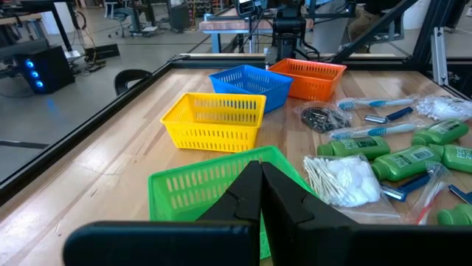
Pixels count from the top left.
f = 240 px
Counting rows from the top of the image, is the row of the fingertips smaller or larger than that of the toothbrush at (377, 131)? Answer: larger
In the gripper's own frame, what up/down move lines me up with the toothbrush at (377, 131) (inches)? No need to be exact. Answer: 3 inches down
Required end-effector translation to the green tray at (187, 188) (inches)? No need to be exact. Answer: 3 inches to the left, 4 inches down and 6 inches forward
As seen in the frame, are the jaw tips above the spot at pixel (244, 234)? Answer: yes
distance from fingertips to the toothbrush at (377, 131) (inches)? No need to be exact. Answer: 15 inches
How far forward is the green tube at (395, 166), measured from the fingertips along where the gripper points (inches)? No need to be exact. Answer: 7 inches
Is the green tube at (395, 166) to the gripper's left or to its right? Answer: right
